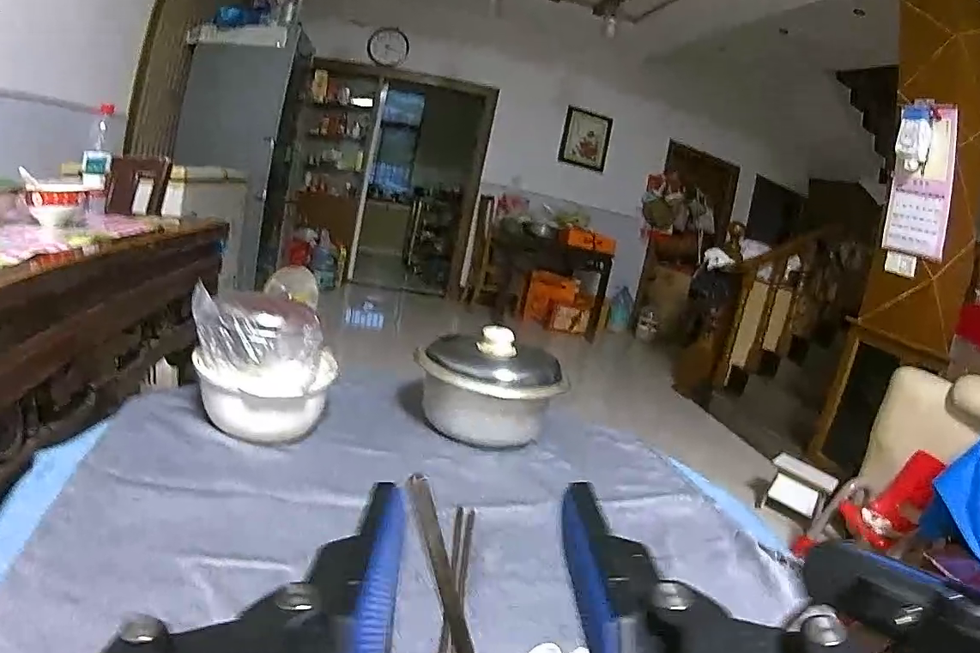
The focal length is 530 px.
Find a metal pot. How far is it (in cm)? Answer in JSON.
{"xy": [486, 390], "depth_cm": 65.3}
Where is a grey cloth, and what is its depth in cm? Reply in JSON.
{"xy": [180, 523], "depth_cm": 40.6}
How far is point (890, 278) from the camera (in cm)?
175.3
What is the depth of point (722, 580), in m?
0.484
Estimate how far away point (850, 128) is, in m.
4.225
